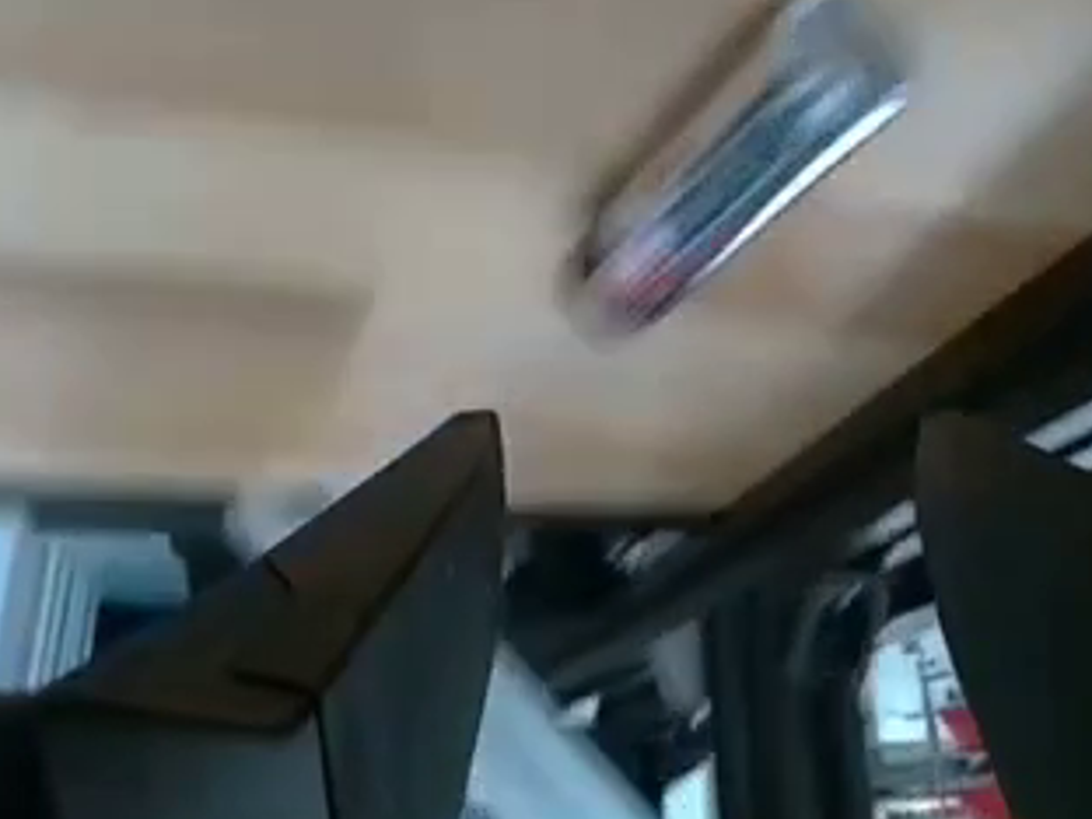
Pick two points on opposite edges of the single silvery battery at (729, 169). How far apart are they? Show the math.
Real span ~ 1.7 cm
Edge pixels: (673, 105), (772, 218)
Apparent span = sqrt((772 - 673)**2 + (218 - 105)**2) = 150 px
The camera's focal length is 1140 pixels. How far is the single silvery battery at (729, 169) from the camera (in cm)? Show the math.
Depth = focal length * real span / apparent span = 1140 * 1.7 / 150 = 12.9 cm
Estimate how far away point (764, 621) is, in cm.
23.5
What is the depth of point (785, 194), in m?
0.128
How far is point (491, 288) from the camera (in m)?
0.167
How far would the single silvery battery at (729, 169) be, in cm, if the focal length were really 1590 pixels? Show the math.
Depth = focal length * real span / apparent span = 1590 * 1.7 / 150 = 18.0 cm
